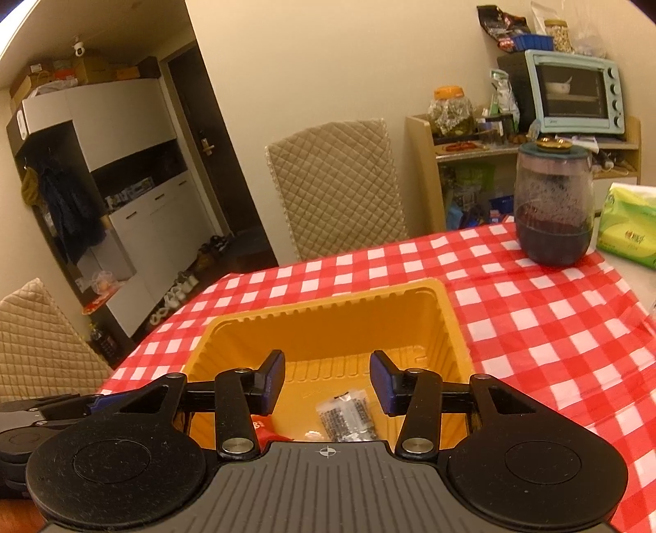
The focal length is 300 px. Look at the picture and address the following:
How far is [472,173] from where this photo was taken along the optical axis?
1.134 meters

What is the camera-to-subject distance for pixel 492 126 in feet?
2.641

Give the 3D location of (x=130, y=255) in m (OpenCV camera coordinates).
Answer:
(-1.485, -0.216, 1.973)

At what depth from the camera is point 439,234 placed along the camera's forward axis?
1.686 feet

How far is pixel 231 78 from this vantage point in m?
1.056

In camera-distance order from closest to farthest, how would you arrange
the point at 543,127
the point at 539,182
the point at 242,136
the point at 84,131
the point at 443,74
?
the point at 539,182, the point at 543,127, the point at 443,74, the point at 242,136, the point at 84,131

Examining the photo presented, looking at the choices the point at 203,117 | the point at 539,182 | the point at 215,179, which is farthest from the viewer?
the point at 215,179

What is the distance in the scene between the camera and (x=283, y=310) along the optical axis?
13.36 inches

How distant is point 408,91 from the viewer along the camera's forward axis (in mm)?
1014

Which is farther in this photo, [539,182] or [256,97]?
[256,97]

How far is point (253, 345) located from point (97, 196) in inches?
84.99

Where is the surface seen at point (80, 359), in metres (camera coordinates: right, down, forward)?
(-0.799, 0.245, 0.736)

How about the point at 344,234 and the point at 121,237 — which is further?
the point at 121,237

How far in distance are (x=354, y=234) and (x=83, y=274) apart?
2.095 meters

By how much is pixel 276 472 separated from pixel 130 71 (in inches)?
125.46

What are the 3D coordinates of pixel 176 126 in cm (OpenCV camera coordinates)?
(-151.6, -158.3, 252.6)

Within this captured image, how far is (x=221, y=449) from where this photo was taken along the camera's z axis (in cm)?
5.5

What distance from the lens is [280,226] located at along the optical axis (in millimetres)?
1410

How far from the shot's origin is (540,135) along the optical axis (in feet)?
2.503

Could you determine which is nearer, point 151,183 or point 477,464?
point 477,464

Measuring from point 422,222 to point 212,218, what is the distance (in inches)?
95.77

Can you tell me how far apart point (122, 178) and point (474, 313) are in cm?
273.1

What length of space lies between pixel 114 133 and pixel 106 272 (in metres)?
1.114
